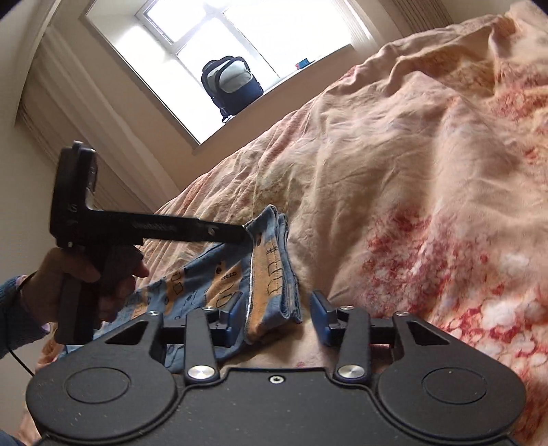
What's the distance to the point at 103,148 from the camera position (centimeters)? 165.7
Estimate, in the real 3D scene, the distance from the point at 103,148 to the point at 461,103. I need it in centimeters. 226.9
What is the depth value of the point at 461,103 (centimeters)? 13.6
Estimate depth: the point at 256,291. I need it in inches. 6.7
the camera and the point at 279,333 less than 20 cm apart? yes
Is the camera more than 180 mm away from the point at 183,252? yes
